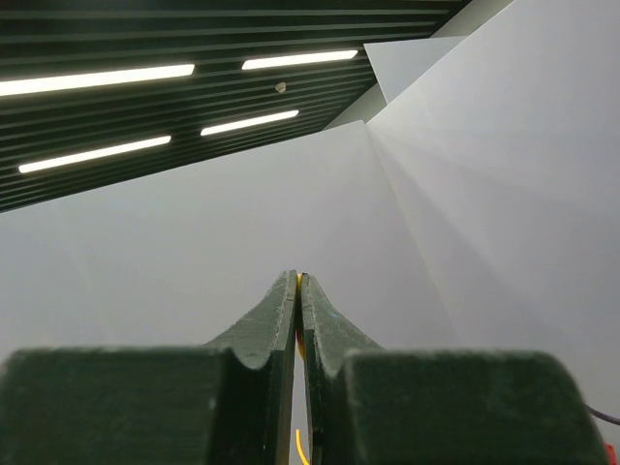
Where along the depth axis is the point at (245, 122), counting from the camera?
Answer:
The point at (245, 122) sits about 370.8 cm away.
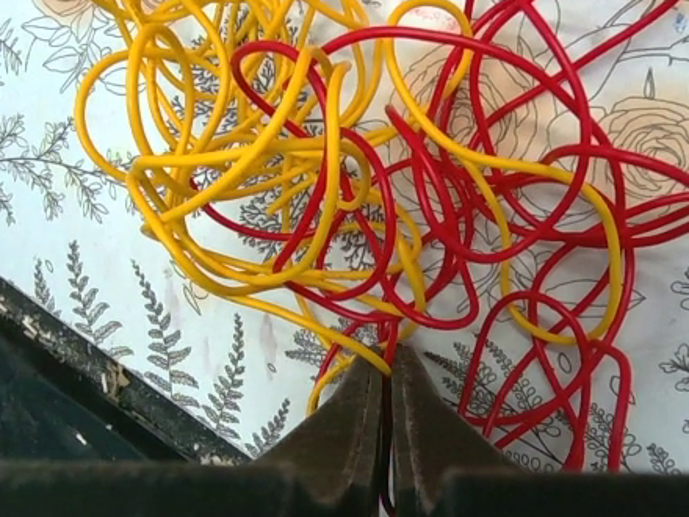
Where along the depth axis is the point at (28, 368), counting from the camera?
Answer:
The point at (28, 368) sits about 23.7 cm away.
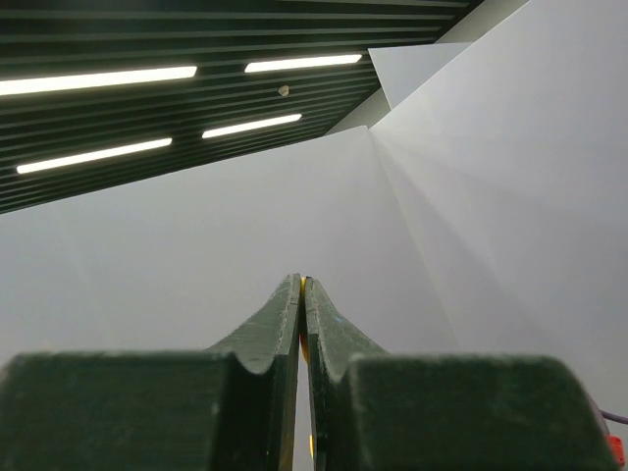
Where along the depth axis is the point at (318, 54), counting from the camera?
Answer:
The point at (318, 54) sits about 308.0 cm away.
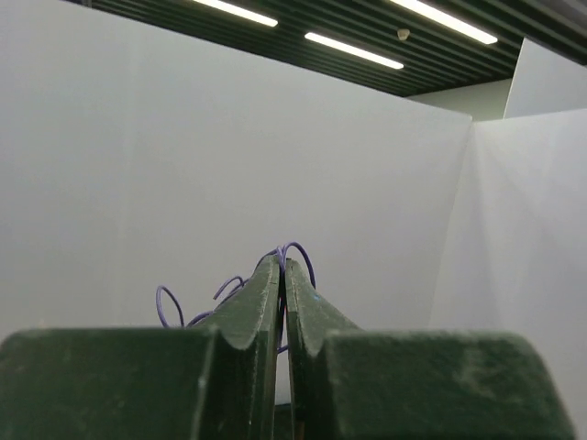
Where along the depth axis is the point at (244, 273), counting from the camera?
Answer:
The point at (244, 273) sits about 75.0 cm away.
